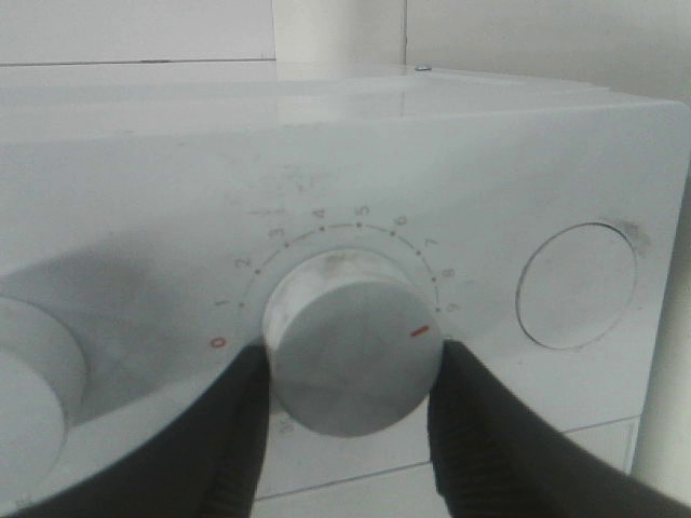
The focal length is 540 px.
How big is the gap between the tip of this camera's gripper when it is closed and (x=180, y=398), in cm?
3.8

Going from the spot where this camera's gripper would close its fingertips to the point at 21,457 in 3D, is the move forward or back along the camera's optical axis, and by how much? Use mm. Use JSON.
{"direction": "back", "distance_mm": 20}

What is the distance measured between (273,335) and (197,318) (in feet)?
0.064

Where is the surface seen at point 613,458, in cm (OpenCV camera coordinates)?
(8.0, 6.5, 16.2)

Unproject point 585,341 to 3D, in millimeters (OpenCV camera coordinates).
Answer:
(64, 27, 145)

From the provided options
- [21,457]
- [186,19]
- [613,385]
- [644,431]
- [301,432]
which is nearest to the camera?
[21,457]

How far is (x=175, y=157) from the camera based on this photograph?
106 mm

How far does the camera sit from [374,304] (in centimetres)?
10.7

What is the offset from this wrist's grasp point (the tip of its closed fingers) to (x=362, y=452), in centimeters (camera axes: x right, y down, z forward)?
(0.4, 2.4, 1.9)

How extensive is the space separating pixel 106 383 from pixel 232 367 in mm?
35

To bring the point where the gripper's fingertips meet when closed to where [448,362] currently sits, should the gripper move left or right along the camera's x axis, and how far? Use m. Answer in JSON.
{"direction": "right", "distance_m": 0.020}

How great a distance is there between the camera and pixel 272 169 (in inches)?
4.39

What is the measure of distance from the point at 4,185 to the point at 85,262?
20mm

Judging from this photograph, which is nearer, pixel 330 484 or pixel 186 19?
pixel 330 484

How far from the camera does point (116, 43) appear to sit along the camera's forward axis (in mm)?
658

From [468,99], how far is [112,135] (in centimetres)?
9.1

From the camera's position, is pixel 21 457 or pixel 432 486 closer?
pixel 21 457

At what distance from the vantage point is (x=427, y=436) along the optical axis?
0.367 ft

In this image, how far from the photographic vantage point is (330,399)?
110 mm

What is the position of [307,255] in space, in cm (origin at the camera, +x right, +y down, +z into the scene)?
(-0.8, 0.4, 11.8)

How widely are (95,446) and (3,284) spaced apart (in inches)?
1.62

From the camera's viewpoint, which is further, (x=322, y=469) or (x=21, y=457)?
(x=322, y=469)

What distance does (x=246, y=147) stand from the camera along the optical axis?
109mm

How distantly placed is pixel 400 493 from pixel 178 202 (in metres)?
0.098

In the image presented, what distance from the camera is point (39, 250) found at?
10.5cm

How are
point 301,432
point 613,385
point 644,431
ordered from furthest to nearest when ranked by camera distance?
point 644,431 → point 613,385 → point 301,432

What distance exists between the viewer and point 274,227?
11.5cm
